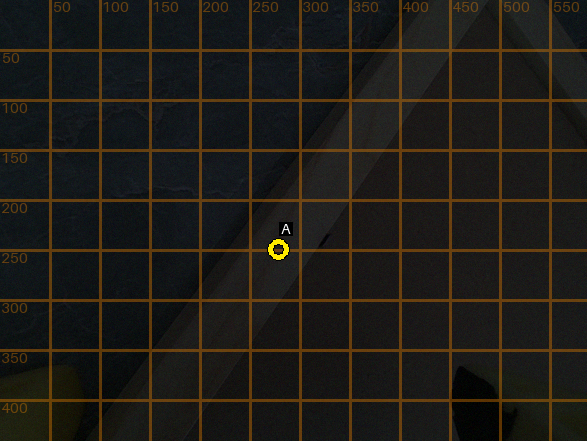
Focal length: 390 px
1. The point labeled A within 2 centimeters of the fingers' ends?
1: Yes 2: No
2
